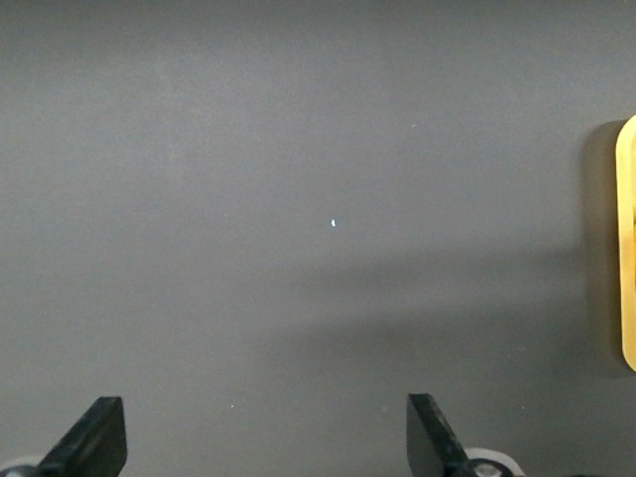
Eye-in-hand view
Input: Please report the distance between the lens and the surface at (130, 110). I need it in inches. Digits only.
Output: 18.0
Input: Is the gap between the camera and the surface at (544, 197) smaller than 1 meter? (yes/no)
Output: yes
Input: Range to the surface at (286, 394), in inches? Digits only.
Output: 19.7
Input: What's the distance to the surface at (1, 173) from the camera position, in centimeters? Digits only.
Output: 45.9
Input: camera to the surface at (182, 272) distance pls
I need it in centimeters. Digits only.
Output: 48.0
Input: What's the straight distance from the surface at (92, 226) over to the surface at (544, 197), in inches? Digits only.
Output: 17.7
